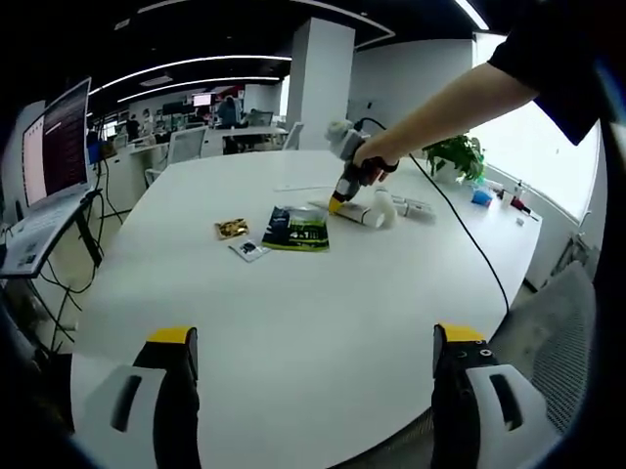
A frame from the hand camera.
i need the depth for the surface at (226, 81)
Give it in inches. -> 179.1 in.
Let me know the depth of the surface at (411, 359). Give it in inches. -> 7.5 in.
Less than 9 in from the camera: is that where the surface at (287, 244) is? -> No.
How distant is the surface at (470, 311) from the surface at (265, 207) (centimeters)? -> 46.8 cm.
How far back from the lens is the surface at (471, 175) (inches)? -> 32.7 in.
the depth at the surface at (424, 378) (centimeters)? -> 16.5 cm.
